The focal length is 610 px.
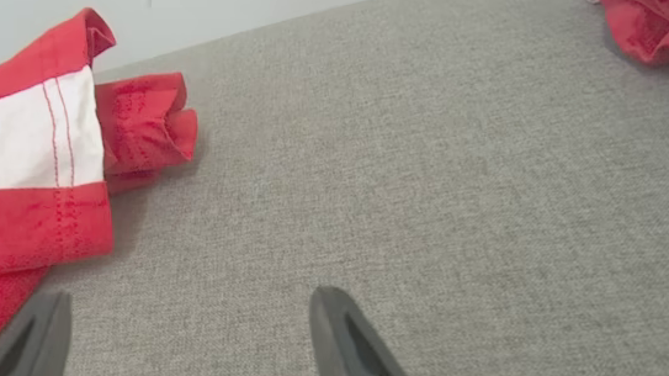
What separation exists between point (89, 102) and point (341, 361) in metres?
0.155

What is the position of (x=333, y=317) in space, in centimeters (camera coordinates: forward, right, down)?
(10.5, 0.0, 2.2)

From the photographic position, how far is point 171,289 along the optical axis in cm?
19.9

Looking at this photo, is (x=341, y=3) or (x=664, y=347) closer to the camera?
(x=664, y=347)

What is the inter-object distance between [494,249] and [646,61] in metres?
0.112

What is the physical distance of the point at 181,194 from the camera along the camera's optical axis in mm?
243

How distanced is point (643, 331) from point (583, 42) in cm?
15.8

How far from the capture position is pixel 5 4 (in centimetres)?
53.3

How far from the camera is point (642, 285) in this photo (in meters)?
0.176

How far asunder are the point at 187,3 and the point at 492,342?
464 millimetres

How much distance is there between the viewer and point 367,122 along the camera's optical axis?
0.263 metres

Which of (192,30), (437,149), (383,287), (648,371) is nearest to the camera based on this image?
(648,371)

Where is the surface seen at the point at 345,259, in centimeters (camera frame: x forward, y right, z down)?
(19.9, 0.4, 2.3)

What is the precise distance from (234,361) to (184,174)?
0.108 m

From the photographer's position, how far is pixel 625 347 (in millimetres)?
162

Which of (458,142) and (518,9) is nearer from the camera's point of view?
(458,142)

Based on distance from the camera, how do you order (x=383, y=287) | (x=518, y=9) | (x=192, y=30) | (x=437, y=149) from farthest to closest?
(x=192, y=30) > (x=518, y=9) > (x=437, y=149) > (x=383, y=287)

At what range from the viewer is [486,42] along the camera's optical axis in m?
0.308

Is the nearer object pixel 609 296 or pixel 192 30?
pixel 609 296

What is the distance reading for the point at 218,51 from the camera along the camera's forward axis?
0.381 metres

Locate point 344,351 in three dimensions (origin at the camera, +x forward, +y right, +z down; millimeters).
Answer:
(95, 2, 26)

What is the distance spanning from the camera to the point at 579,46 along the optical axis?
28.7 cm

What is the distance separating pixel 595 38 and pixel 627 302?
152mm
